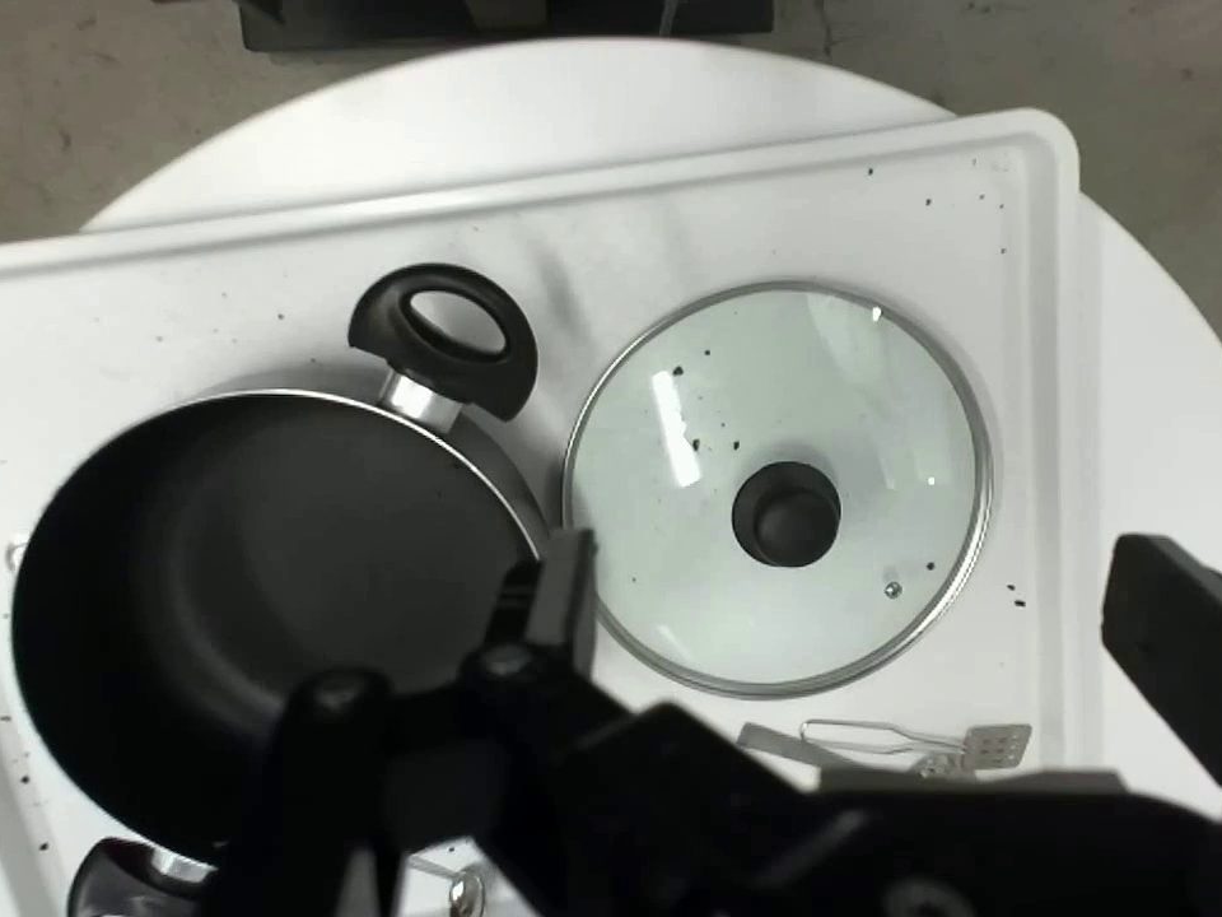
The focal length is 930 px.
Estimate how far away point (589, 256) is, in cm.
51.0
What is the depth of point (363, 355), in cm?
52.8
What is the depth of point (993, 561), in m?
0.559
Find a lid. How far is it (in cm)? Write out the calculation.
Pixel: (779, 475)
Opposite edges: (713, 297), (848, 679)
Size in the image = √((848 − 713)² + (679 − 297)²) = 405 px
True size ≈ 24.4 cm
Depth = focal length × true size ÷ size in the image = 930 × 24.4 ÷ 405 = 56.0 cm
